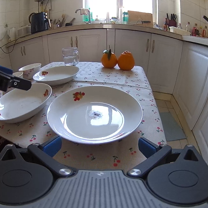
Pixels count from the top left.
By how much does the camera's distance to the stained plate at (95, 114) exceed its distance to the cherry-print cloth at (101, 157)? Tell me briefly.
Estimated 83 millimetres.
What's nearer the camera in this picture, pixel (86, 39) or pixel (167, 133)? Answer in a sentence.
Pixel (167, 133) is closer to the camera.
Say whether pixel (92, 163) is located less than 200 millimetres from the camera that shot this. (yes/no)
Yes.
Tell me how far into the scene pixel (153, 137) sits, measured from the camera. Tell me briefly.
Roughly 202 millimetres from the viewpoint.
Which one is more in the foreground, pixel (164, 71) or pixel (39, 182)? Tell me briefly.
Pixel (39, 182).
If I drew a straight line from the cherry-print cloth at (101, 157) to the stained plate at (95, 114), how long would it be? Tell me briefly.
~103 millimetres
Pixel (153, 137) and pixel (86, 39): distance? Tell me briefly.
Straight line: 1281 millimetres.
